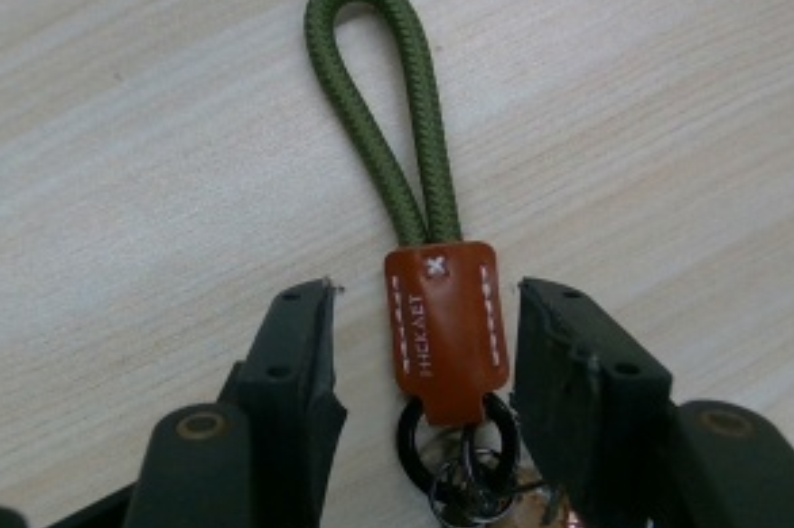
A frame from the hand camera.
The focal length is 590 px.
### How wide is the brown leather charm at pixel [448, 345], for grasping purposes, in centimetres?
2.3 centimetres

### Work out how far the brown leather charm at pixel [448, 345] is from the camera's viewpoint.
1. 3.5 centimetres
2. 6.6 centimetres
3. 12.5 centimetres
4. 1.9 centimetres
3

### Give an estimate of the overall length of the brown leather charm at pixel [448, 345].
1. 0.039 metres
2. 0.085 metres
1

